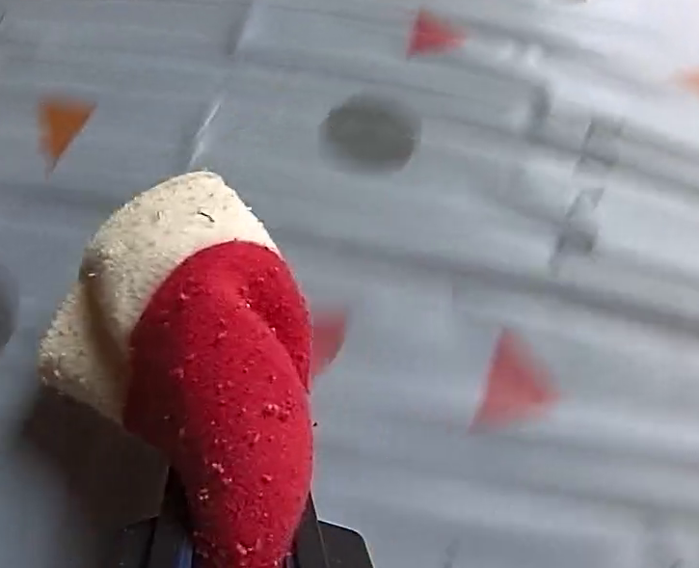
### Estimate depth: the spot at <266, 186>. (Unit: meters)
Its depth is about 0.175 m.

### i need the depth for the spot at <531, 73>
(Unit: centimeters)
Approximately 20.6 cm.

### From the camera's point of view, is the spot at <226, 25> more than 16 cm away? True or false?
True.

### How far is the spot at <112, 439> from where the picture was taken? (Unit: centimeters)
Roughly 13.7 cm from the viewpoint.

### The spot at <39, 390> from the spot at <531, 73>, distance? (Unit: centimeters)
roughly 19.7 cm

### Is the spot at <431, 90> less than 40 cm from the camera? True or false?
True.

